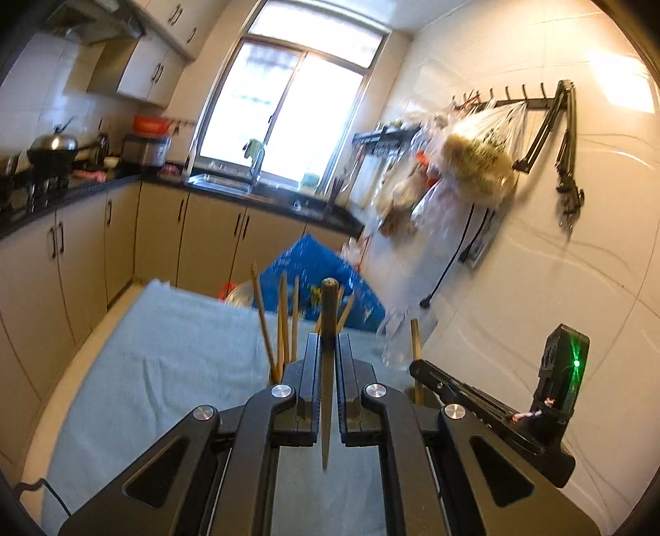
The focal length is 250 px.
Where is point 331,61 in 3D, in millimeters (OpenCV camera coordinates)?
(21, -1744, 1524)

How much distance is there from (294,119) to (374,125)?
0.635 m

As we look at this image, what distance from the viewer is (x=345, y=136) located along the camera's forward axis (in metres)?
1.776

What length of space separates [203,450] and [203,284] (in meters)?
1.656

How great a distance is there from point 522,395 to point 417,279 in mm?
585

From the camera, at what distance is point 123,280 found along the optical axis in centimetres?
123.7

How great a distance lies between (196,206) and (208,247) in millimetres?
262

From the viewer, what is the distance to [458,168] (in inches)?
21.89

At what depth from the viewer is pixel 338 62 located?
1537 millimetres

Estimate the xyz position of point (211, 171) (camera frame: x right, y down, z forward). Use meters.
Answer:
(-0.894, -0.790, 1.671)

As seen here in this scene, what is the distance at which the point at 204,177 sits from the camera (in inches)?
60.69

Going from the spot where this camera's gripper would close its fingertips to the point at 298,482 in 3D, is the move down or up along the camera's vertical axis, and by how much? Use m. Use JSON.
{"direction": "down", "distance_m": 0.248}

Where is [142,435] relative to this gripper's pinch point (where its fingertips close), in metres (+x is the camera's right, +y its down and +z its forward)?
(-0.247, 0.179, 0.086)

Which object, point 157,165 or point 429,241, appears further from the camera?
point 157,165

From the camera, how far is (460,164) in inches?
21.51

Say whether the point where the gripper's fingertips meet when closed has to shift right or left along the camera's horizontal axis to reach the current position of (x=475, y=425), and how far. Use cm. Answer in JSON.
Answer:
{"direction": "right", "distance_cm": 4.5}

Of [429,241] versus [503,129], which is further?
[429,241]

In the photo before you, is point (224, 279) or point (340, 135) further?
point (340, 135)

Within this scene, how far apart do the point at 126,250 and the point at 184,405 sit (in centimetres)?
143.1

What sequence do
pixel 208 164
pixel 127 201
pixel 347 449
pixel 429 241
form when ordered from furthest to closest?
pixel 208 164, pixel 127 201, pixel 429 241, pixel 347 449

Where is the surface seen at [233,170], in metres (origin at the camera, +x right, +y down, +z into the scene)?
(-0.754, -0.829, 1.793)

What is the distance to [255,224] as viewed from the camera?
55.85 inches

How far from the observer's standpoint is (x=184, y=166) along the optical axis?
4.769 feet

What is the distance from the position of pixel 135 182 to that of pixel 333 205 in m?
1.434

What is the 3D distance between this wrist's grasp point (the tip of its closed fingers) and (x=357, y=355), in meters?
0.486

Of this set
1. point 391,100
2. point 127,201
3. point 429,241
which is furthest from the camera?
point 391,100

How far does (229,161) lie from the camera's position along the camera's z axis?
179.4cm
